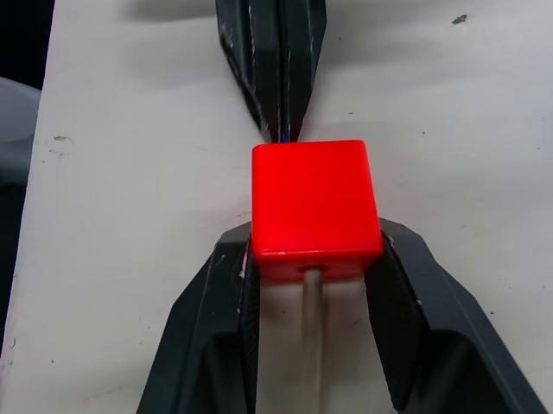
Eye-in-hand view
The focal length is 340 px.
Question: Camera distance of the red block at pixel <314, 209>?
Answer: roughly 3.0 inches

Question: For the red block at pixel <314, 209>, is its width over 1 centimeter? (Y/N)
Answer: Y

